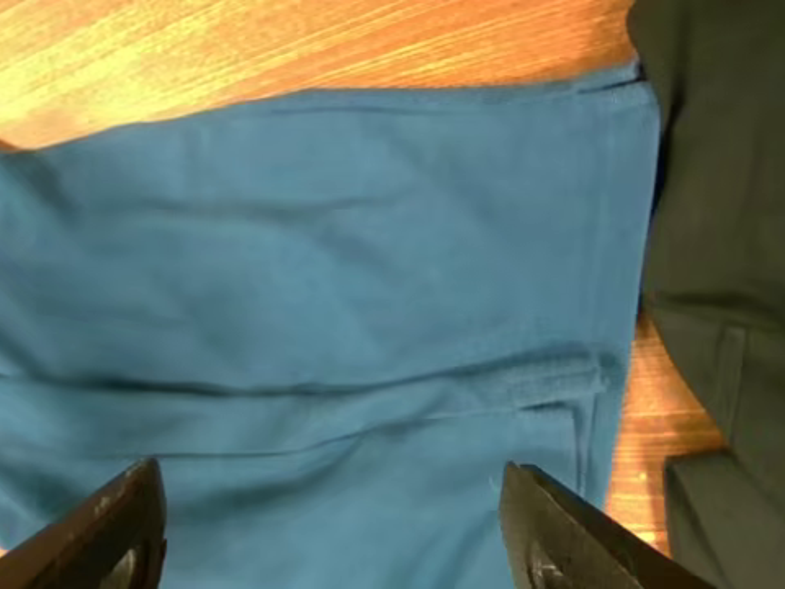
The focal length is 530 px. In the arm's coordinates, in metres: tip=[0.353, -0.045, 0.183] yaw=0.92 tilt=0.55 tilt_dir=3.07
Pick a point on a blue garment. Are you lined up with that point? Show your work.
Blue garment: pixel (290, 292)
Going straight down, the gripper lands at: (463, 369)
Offset right in the picture ≈ -0.101 m
Offset up in the picture ≈ 0.040 m
Picture right, in the arm's axes = (cos(yaw), sin(yaw)) = (cos(0.92), sin(0.92)) = (0.606, 0.796)
Picture up, in the arm's axes = (-sin(yaw), cos(yaw)) = (-0.796, 0.606)
Move = offset right × picture right + offset up × picture up = -0.101 × (0.606, 0.796) + 0.040 × (-0.796, 0.606) = (-0.093, -0.056) m
Goal = tip + move = (0.353, -0.045) + (-0.093, -0.056) = (0.260, -0.101) m
Length of the move = √((-0.093)² + (-0.056)²) = 0.109 m
Lined up (within 0.02 m)? 0.109 ≥ 0.02, so no
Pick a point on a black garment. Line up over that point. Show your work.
Black garment: pixel (759, 64)
Going straight down, the gripper lands at: (463, 369)
Offset right in the picture ≈ 0.118 m
Offset up in the picture ≈ 0.129 m
Picture right, in the arm's axes = (cos(yaw), sin(yaw)) = (cos(0.92), sin(0.92)) = (0.606, 0.796)
Picture up, in the arm's axes = (-sin(yaw), cos(yaw)) = (-0.796, 0.606)
Move = offset right × picture right + offset up × picture up = 0.118 × (0.606, 0.796) + 0.129 × (-0.796, 0.606) = (-0.031, 0.172) m
Goal = tip + move = (0.353, -0.045) + (-0.031, 0.172) = (0.322, 0.127) m
Length of the move = √((-0.031)² + 0.172²) = 0.175 m
Lined up already (within 0.02 m)? 0.175 ≥ 0.02, so no
